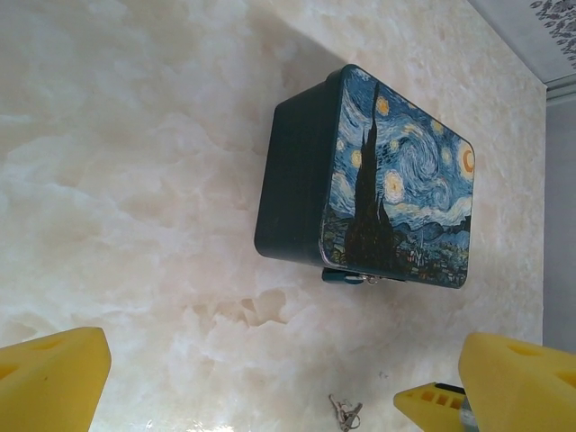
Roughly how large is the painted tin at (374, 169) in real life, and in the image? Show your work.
True size ≈ 12.9 cm
Edge pixels: (358, 273), (387, 86)
Size in the image = sqrt((387 - 358)^2 + (273 - 86)^2) = 189 px
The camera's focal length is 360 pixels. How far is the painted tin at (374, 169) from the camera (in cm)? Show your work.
Depth = focal length * true size / size in the image = 360 * 12.9 / 189 = 24.6 cm
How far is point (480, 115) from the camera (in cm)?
49.3
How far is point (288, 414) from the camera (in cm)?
27.4
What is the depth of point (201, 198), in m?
0.238
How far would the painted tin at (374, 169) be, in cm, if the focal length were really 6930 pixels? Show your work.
Depth = focal length * true size / size in the image = 6930 * 12.9 / 189 = 473.0 cm
